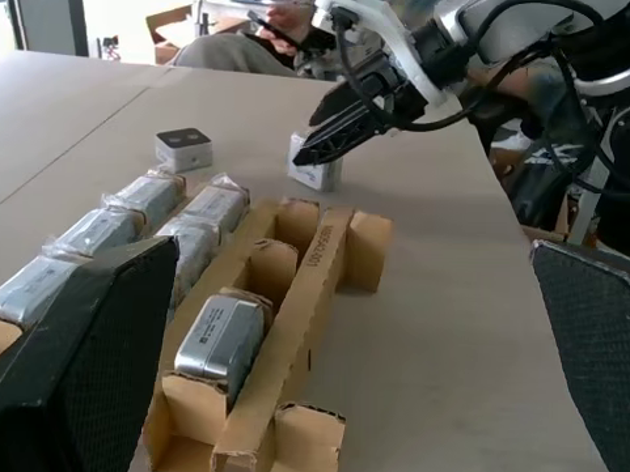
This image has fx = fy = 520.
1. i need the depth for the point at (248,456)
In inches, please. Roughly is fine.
around 7 inches
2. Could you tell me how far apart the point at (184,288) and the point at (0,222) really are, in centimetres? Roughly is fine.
around 19 centimetres
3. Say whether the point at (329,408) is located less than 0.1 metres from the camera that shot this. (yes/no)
no
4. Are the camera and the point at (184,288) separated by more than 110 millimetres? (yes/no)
yes
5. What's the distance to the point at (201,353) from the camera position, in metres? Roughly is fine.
around 0.21 metres
